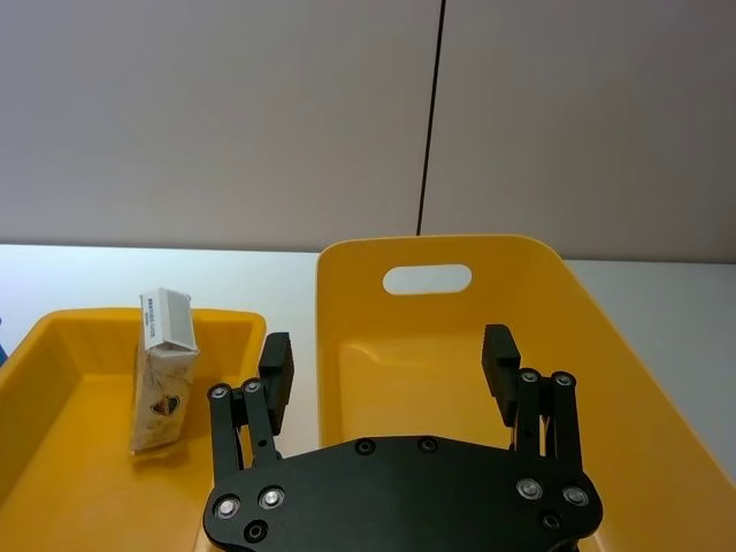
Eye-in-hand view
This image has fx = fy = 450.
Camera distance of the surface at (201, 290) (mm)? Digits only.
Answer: 505
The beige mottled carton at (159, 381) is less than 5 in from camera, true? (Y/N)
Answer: N
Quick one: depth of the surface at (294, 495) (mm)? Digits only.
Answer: 109
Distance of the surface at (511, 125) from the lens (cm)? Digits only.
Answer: 48.3
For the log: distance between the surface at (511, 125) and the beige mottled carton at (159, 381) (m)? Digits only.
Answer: 0.415
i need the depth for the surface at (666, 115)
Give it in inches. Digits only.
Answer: 18.6
